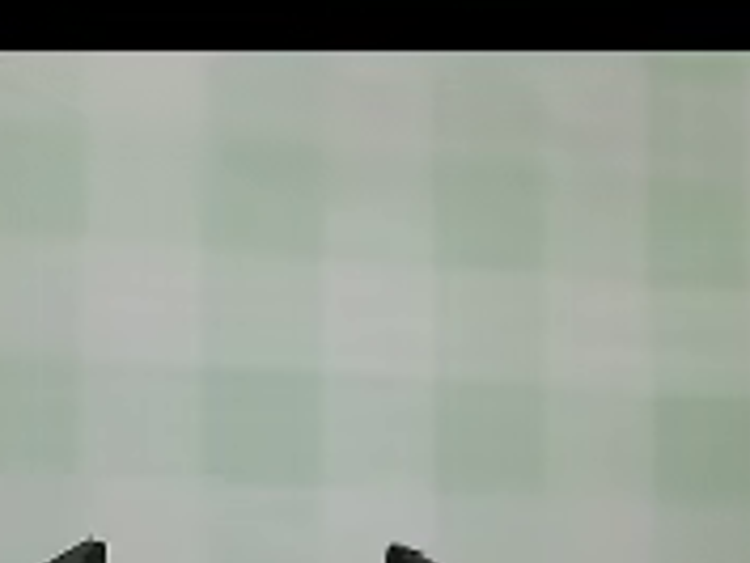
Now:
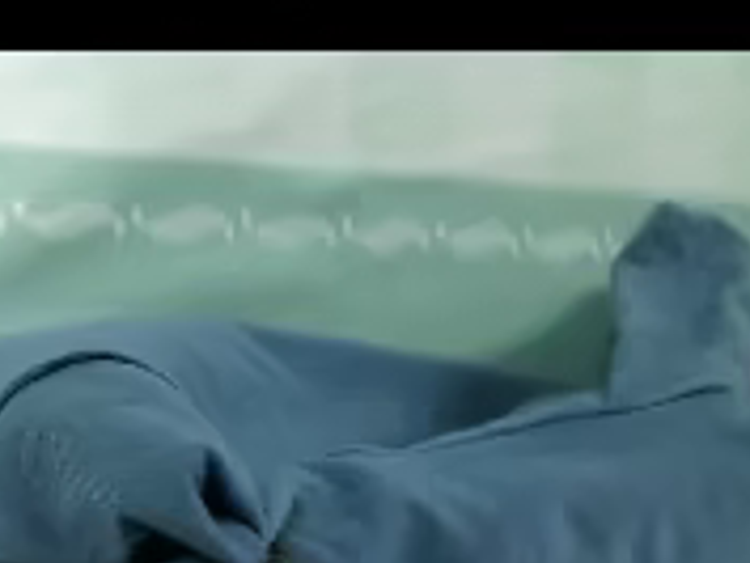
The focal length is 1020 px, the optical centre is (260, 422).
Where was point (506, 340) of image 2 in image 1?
out of view
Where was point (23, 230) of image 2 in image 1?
out of view
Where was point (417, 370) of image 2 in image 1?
out of view
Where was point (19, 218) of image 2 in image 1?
out of view
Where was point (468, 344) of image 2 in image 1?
out of view
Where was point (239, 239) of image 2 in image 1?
out of view
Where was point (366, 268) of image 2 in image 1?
out of view
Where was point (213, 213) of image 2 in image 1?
out of view
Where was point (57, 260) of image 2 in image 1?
out of view
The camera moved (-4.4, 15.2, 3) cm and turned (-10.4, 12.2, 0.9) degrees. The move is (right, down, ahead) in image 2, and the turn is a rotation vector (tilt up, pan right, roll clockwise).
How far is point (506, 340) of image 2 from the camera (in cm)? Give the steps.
Same point in image 1: out of view, so can't triangulate
Depth by eye ≈ 35.5 cm
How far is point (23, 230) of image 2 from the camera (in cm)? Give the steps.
Same point in image 1: out of view, so can't triangulate
Depth by eye ≈ 29.2 cm
